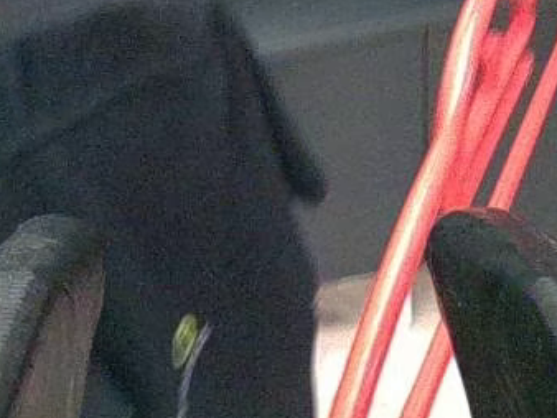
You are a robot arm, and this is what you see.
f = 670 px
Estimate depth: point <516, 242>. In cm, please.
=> I'd say 8.4 cm.
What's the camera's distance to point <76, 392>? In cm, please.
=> 8.5 cm.
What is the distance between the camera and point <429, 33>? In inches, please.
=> I'd estimate 25.2 in.
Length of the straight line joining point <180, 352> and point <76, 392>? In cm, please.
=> Somewhere around 24.9 cm.
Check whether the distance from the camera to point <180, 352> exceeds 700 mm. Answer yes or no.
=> No
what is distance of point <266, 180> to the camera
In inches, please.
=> Looks like 14.6 in.
